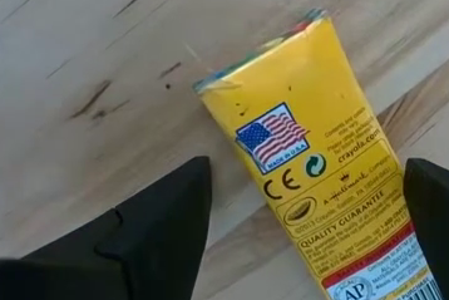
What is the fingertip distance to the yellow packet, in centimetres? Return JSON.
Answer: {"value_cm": 1.5}
